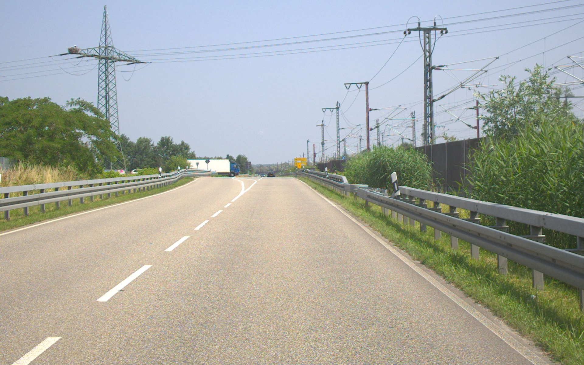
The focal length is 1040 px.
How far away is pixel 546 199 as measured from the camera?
1839 centimetres

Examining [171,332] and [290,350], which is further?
[171,332]

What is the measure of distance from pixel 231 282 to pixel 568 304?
421 cm

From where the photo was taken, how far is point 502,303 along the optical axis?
1088 centimetres

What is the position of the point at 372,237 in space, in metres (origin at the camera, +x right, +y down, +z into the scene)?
(1.70, 1.19, 21.52)

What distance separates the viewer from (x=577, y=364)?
768cm

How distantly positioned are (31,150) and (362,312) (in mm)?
34953

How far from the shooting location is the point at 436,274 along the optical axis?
14352 mm

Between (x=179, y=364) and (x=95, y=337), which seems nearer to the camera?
(x=179, y=364)

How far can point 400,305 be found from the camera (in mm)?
11197

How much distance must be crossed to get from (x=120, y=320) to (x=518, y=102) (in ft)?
43.0

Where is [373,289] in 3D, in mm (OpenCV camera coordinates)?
(1014, 1326, 12622)

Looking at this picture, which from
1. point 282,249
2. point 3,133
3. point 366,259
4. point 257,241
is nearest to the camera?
point 366,259

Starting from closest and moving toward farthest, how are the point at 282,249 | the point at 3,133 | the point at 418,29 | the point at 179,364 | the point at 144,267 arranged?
the point at 179,364 → the point at 144,267 → the point at 282,249 → the point at 3,133 → the point at 418,29

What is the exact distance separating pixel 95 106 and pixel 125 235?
1024 inches

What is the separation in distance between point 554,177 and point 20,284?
9.21 meters

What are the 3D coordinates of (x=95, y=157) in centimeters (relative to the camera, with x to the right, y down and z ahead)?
(-896, -96, 4801)

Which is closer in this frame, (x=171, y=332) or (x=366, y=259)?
(x=171, y=332)

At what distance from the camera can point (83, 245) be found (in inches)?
741

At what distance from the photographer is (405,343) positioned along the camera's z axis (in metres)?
8.84

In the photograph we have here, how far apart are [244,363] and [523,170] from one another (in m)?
12.8

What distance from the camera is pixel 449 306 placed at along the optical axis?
11.1 meters

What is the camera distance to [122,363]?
793 cm
